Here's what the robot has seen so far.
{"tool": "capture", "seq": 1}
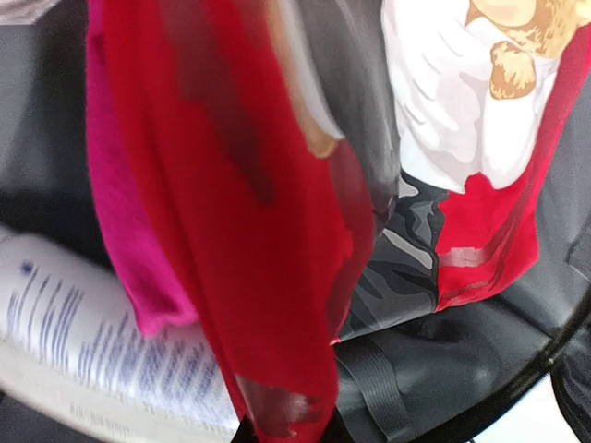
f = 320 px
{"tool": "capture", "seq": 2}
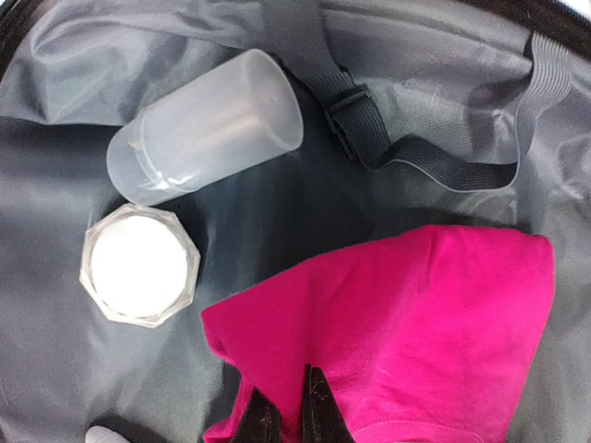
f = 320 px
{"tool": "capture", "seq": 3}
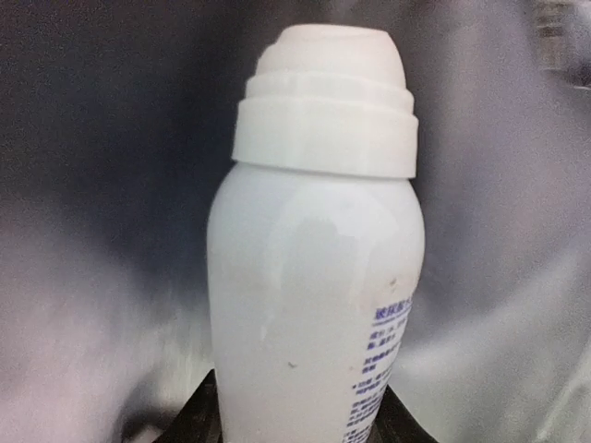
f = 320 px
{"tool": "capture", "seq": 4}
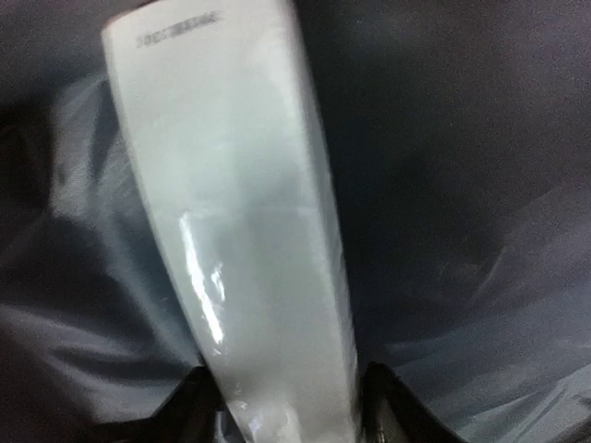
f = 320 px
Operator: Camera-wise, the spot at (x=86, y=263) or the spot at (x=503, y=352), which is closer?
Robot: spot at (x=86, y=263)
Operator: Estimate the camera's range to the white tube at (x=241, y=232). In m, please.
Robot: 0.066
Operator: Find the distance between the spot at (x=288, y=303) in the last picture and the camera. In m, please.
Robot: 0.071
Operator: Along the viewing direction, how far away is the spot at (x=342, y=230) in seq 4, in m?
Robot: 0.091
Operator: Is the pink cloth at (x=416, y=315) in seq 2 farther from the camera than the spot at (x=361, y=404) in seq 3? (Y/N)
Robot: Y
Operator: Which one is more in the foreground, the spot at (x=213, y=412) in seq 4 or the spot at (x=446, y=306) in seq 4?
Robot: spot at (x=213, y=412) in seq 4
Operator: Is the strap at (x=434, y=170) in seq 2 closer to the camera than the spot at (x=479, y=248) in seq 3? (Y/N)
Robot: N
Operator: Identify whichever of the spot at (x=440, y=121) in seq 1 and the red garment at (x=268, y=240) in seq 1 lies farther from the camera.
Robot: spot at (x=440, y=121) in seq 1
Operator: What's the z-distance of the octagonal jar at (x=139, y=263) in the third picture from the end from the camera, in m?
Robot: 0.152
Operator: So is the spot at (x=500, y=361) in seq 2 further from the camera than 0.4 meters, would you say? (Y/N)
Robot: N
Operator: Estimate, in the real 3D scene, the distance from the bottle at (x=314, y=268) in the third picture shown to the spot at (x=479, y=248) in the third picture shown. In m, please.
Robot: 0.090
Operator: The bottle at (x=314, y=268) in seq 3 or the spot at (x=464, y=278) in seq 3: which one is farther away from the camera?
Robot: spot at (x=464, y=278) in seq 3
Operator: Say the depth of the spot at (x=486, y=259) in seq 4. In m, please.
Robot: 0.098
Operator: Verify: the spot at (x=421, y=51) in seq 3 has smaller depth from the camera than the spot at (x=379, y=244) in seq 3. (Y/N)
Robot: N
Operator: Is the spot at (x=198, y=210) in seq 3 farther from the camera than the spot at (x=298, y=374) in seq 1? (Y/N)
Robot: Y
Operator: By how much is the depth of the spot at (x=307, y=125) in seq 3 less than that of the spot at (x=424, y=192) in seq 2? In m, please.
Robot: 0.116
